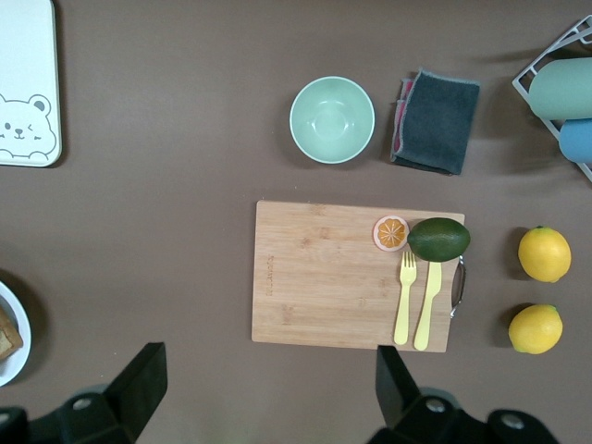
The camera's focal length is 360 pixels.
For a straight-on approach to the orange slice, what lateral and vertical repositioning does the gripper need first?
right: 16.2 cm and up: 0.2 cm

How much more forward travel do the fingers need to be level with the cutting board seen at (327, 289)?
roughly 41.3 cm

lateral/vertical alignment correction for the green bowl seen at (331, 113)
right: 6.5 cm and up: 18.2 cm

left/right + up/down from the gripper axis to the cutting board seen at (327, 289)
right: 6.3 cm and down: 9.6 cm

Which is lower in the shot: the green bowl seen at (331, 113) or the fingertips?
the fingertips

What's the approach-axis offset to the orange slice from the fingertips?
roughly 40.1 cm

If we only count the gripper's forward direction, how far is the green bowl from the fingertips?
roughly 40.3 cm

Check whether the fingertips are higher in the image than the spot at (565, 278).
no

